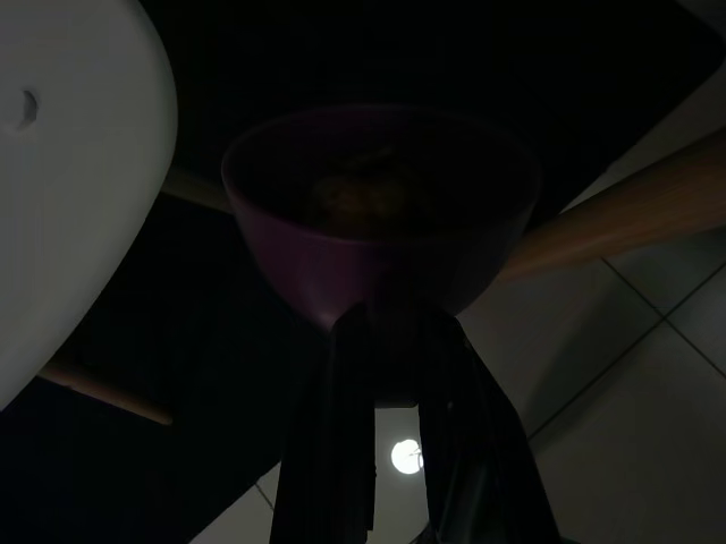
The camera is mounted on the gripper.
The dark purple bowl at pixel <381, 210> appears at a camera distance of 16.8 centimetres.
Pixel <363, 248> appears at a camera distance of 10.4 centimetres.
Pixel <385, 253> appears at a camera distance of 10.4 centimetres.
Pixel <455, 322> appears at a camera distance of 9.3 centimetres.
